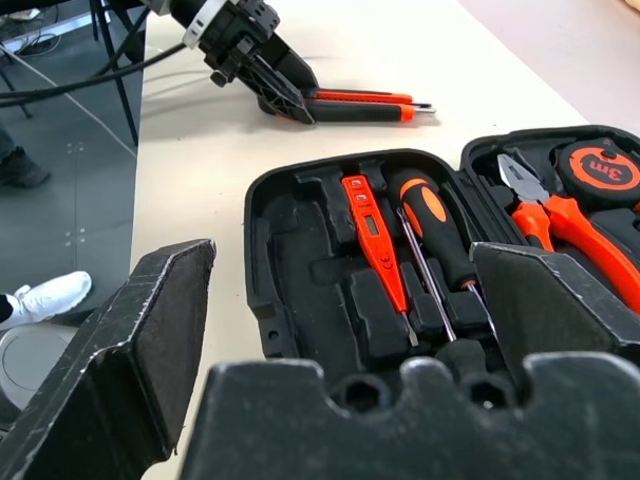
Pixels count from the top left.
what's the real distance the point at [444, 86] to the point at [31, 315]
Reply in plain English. 118.6 centimeters or so.
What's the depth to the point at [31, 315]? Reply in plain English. Looks like 110.5 centimeters.
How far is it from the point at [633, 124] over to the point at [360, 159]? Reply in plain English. Roughly 24.9 centimeters in a straight line.
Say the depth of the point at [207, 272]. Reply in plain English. It's about 9.9 centimeters away.
